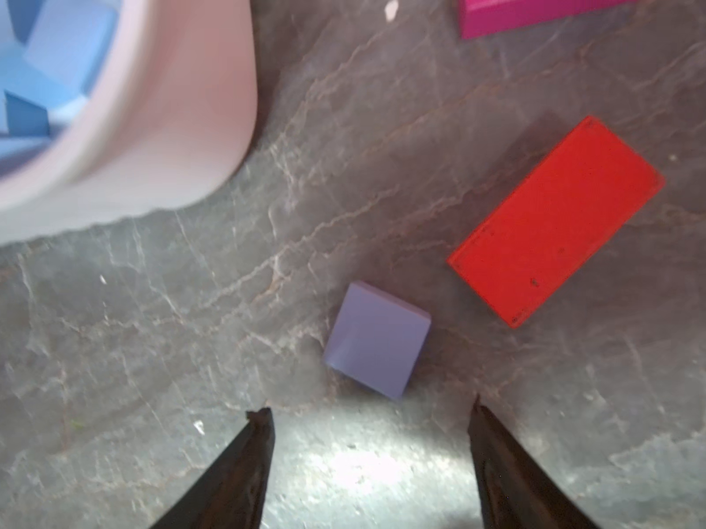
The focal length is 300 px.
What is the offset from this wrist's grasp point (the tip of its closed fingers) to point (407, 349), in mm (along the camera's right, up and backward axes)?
(13, 22, -4)

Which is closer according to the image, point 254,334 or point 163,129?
point 163,129

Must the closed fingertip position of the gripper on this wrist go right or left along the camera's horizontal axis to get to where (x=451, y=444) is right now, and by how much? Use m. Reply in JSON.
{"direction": "right", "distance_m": 0.031}

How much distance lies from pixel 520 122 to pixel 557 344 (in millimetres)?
75

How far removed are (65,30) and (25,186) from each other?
0.258 ft

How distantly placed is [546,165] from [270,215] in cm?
10.3

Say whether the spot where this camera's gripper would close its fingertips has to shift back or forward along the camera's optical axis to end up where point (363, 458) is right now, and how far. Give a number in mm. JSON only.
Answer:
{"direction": "forward", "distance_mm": 23}

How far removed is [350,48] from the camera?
0.119m

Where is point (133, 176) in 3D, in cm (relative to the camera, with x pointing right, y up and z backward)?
(-6.1, 2.3, -8.6)

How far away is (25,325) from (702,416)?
0.288 m

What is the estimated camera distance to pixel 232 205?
0.432ft

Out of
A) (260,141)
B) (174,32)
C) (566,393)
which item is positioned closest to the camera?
(174,32)

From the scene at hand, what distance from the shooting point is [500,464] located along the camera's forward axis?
7.4 cm

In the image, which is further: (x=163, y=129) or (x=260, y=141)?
(x=260, y=141)

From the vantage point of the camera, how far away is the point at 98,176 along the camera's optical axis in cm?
7.9

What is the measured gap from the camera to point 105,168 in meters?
0.076

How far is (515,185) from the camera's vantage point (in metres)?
0.105

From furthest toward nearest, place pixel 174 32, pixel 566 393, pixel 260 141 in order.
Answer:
pixel 260 141
pixel 566 393
pixel 174 32

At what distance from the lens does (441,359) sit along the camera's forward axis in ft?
0.364

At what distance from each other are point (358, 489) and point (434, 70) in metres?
0.155

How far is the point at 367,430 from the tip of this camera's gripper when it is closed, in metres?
0.026

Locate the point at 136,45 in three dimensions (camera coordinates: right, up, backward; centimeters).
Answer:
(-4.5, 4.3, -6.3)

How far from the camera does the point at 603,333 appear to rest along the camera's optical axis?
0.098 meters

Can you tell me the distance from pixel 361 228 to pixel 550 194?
65 millimetres

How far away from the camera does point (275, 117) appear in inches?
4.98

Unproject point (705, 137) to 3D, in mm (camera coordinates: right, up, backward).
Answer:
(116, 39, -91)

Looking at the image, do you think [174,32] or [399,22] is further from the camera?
[399,22]
